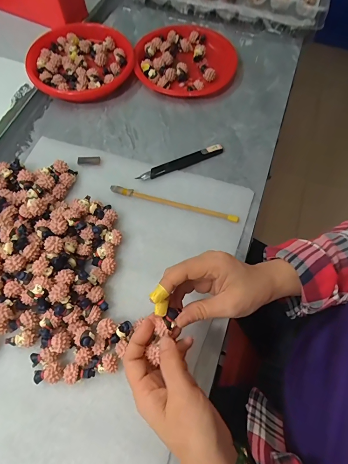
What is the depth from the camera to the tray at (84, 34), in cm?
51.0
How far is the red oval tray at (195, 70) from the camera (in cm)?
52.4
